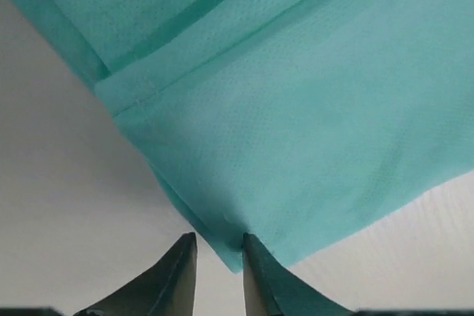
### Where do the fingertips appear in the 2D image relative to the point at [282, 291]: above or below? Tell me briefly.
The fingertips appear above the point at [282, 291] in the 2D image.

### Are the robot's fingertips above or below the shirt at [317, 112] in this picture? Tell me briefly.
In the picture, the robot's fingertips are below the shirt at [317, 112].

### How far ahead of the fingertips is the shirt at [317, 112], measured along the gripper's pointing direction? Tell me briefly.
Around 32 mm forward.

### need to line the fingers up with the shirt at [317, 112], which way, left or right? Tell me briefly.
Right, no doubt.

